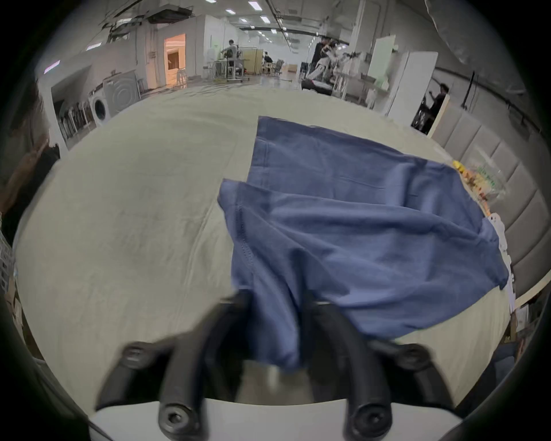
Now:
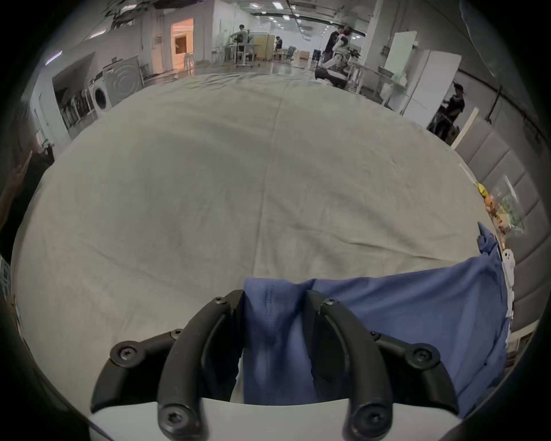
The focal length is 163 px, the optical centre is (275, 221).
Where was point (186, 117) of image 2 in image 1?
[192, 111]
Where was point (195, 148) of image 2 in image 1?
[201, 124]
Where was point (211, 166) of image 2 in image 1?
[212, 130]
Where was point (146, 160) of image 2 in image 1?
[167, 131]
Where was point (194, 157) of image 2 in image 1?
[201, 127]
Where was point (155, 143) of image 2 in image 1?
[172, 124]
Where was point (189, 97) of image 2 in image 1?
[192, 101]
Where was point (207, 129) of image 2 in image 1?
[208, 115]
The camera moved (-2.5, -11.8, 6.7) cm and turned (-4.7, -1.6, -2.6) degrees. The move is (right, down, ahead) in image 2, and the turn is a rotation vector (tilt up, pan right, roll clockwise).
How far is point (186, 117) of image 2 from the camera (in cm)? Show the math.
Same point in image 1: (192, 111)
Lens distortion: too large to triangulate
Depth ~ 21.4 cm
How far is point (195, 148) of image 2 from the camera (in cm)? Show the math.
Same point in image 1: (201, 124)
Lens distortion: too large to triangulate
Depth ~ 16.8 cm
